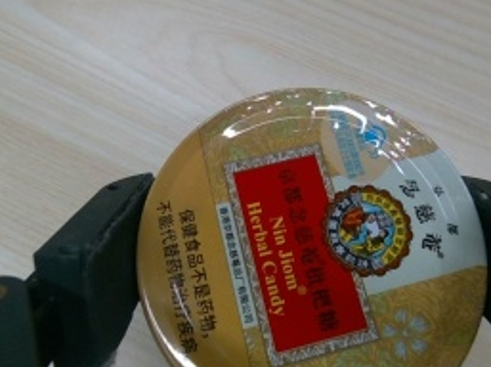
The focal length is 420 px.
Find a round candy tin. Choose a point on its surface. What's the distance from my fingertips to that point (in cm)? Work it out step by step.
Where the fingertips would meet: pixel (299, 199), depth ≈ 11.2 cm
Round candy tin: pixel (314, 266), depth ≈ 7.4 cm
Forward = object depth − fingertip depth = 7.4 − 11.2 = -3.8 cm
Right of the fingertips ≈ 0.0 cm
Down from the fingertips ≈ 1.0 cm
Distance = √(forward² + right² + down²) = √((-3.8)² + 0.0² + 1.0²) = 3.9 cm
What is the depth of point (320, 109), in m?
0.083
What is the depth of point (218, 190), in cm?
7.7
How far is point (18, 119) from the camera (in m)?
0.167
